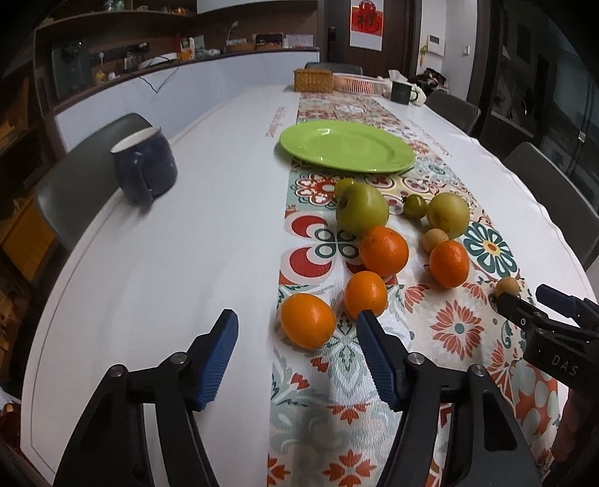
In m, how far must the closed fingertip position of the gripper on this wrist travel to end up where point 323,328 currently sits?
0.02

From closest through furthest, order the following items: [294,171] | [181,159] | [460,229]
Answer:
[460,229]
[294,171]
[181,159]

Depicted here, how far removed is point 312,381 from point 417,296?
0.11 metres

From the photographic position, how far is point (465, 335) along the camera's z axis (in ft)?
0.46

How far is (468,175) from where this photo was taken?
0.32 metres

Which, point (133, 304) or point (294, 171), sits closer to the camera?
point (133, 304)

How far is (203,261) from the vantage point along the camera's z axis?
0.19 metres

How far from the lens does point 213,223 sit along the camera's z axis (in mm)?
227

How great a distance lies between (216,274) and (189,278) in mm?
25

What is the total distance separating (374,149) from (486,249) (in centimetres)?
23.5

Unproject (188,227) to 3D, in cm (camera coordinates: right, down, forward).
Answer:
(-11.4, -2.9, 22.4)

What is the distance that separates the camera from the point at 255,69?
1425 millimetres

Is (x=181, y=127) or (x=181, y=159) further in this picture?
(x=181, y=127)

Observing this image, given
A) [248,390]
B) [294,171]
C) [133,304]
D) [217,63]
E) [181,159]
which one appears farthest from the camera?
[217,63]

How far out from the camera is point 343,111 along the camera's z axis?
534 millimetres

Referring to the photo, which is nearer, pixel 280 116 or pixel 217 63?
pixel 280 116

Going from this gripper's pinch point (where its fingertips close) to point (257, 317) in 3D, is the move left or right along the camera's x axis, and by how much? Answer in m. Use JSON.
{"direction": "left", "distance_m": 0.028}

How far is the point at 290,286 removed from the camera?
0.18m

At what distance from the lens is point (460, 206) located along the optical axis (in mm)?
182

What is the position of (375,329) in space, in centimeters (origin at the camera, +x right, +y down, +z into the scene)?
(3.5, 3.3, 9.4)

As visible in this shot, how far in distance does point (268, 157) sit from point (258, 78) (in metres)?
1.78

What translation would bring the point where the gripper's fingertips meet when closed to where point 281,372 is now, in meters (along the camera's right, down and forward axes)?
(-0.009, 0.040, 0.003)

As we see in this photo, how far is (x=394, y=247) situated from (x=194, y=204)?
0.22 metres

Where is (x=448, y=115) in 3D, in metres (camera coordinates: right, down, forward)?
(0.620, -0.566, 0.660)

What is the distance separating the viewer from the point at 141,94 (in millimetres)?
721

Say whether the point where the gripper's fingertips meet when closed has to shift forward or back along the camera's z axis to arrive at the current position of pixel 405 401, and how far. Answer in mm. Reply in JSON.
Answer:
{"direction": "back", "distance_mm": 73}

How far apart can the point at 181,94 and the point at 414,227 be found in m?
1.52
